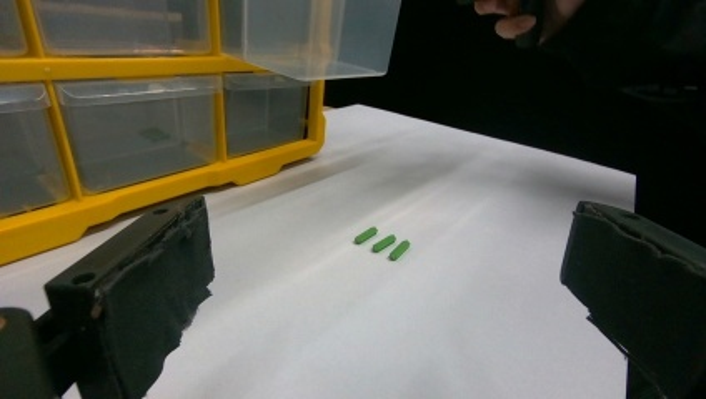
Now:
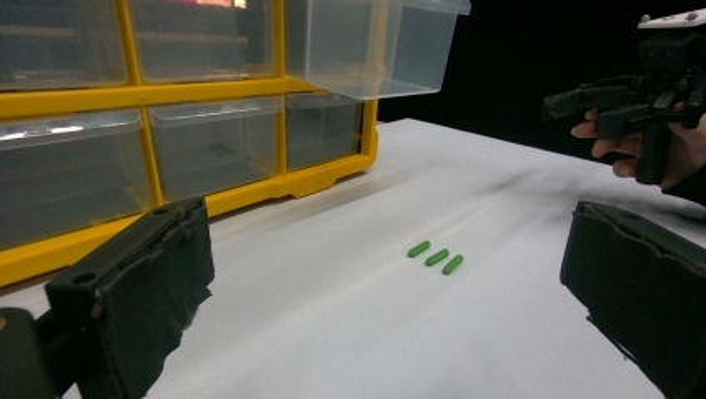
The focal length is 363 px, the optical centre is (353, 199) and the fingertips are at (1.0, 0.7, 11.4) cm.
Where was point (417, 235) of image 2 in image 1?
[364, 222]
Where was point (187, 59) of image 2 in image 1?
[104, 30]
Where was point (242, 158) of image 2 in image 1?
[178, 144]
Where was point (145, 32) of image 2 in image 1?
[50, 1]
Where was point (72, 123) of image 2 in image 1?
out of view
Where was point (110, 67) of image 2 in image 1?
[4, 35]
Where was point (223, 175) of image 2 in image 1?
[157, 162]
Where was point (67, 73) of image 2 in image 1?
out of view
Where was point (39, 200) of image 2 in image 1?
out of view
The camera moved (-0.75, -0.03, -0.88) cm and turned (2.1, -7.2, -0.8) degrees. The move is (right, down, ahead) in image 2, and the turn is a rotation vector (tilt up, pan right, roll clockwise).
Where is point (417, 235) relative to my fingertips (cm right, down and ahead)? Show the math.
In image 1: (364, 222)
Lens distortion: small
Without the rotation = (364, 222) rotated by (-2.1, 7.2, 0.8) degrees = (410, 236)
Shift in x = 410 - 417 = -7 px, too small to triangulate
Depth ≈ 32.7 cm
Right of the camera = (x - centre x) * depth / focal length = (417 - 353) * 32.7 / 363 = 5.8 cm
Down from the camera = (y - centre y) * depth / focal length = (235 - 199) * 32.7 / 363 = 3.2 cm
From the fingertips = (right, down, depth) - fingertips = (5.8, 3.2, 32.7) - (1.0, 0.7, 11.4) = (4.8, 2.5, 21.3) cm
If I closed now, would that point be between the fingertips? no
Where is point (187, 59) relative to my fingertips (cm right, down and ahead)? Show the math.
In image 1: (104, 30)
Lens distortion: small
Without the rotation = (104, 30) rotated by (-2.1, 7.2, 0.8) degrees = (171, 54)
Shift in x = 171 - 187 = -16 px
Pixels from centre = 171 - 353 = -182 px
Depth = (focal length * move right - pixels from centre * move ahead) / shift = (363 * (-0.75) - (-182) * (-0.88)) / (-16) = (-272.25 - 160.16) / (-16) = -432.41 / (-16) = 27.0 cm
Right of the camera ≈ -12.4 cm
Down from the camera ≈ -10.6 cm
From the fingertips = (right, down, depth) - fingertips = (-12.4, -10.6, 27.0) - (1.0, 0.7, 11.4) = (-13.4, -11.3, 15.6) cm
If I closed now, would that point be between the fingertips? no
